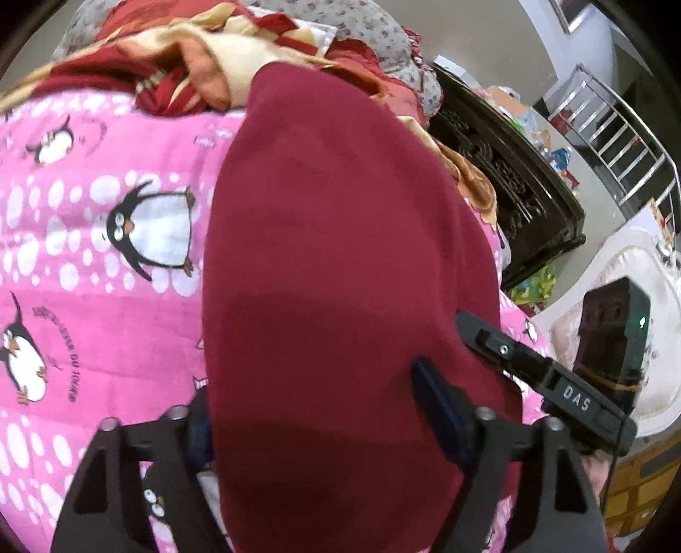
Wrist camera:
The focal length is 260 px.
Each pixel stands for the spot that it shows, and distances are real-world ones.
How far is the spot at pixel column 497, row 178 from the spot at pixel column 243, row 450? Answer in a sentence.
Answer: The straight-line distance between the spot at pixel column 497, row 178 and the spot at pixel column 243, row 450 is 112.8 centimeters.
the depth at the spot at pixel column 178, row 121? Answer in a sentence.
Answer: In camera coordinates, the spot at pixel column 178, row 121 has a depth of 12.6 centimeters.
How far away does the spot at pixel column 299, row 129 sit from the point where this was shot? Answer in a sentence.
Answer: The spot at pixel column 299, row 129 lies at roughly 9.1 centimeters from the camera.
